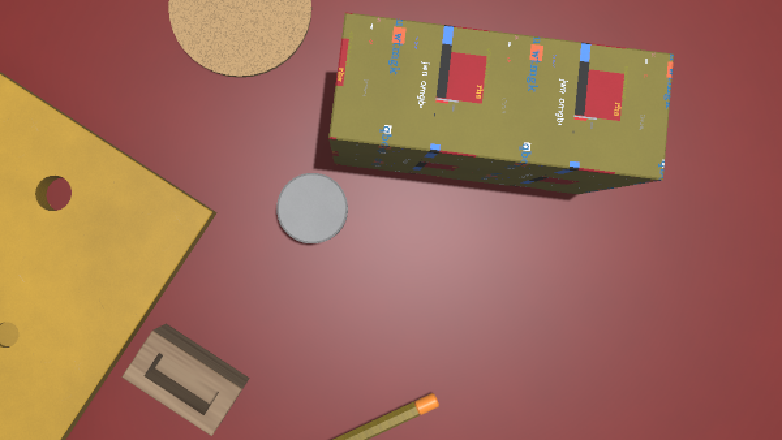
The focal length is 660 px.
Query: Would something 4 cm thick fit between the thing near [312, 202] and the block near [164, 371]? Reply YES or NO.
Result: YES
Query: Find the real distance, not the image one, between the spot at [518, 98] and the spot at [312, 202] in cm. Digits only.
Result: 13
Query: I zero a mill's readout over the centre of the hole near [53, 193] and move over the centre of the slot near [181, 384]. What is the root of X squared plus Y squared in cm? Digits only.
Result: 13
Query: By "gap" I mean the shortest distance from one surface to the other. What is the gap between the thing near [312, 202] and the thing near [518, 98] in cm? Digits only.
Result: 1
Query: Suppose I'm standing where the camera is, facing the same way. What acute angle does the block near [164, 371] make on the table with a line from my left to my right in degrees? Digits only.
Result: 33
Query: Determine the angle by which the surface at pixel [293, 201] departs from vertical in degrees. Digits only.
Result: 90
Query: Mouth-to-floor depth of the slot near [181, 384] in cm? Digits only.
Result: 2
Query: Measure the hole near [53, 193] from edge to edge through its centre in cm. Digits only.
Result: 2
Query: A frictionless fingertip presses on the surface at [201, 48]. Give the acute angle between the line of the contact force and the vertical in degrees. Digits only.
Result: 0
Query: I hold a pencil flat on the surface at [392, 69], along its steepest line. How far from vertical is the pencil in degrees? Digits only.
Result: 90
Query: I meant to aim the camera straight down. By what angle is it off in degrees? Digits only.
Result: 4
